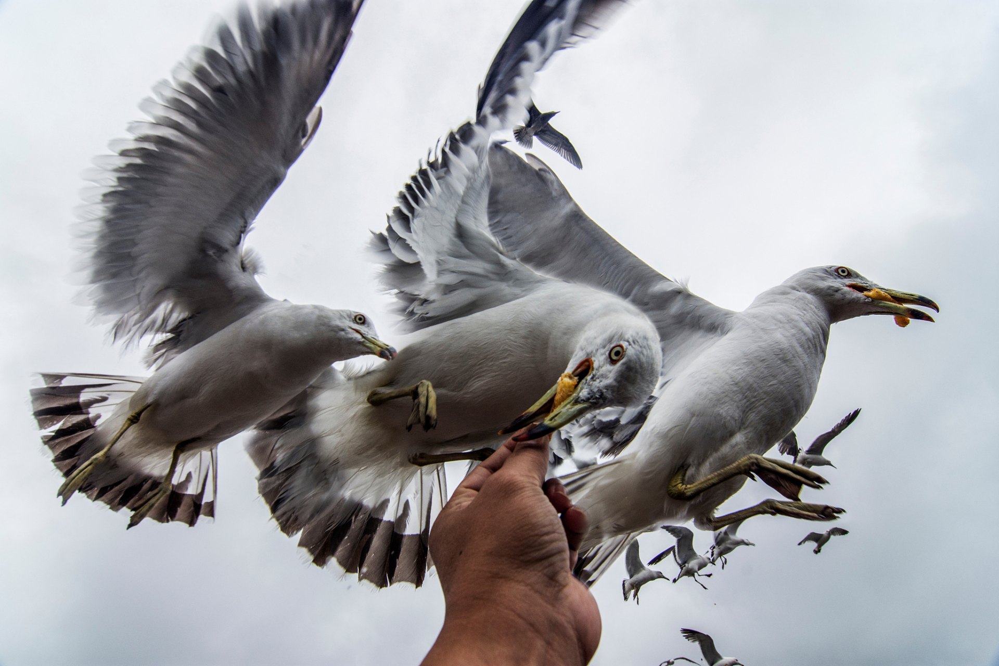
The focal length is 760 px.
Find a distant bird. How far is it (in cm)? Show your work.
Location: (815, 445)
Edge pixels: (792, 457), (859, 413)
Span in the image = √((859 − 792)² + (457 − 413)²) = 80 px
Physical span ≈ 45.0 cm
Depth = focal length × physical span / span in the image = 760 × 45.0 / 80 = 427.5 cm
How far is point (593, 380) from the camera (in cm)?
290.4
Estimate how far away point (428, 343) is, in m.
3.488
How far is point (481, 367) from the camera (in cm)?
339.5
